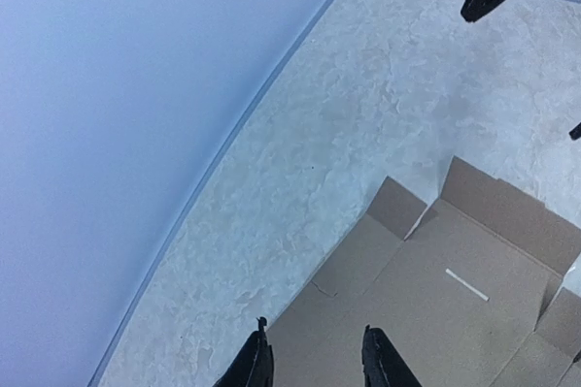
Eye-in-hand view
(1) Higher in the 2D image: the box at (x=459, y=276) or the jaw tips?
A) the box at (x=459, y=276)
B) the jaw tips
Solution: A) the box at (x=459, y=276)
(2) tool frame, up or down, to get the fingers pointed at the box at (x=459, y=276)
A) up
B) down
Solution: B) down
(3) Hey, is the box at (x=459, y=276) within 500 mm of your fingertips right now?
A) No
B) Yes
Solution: B) Yes
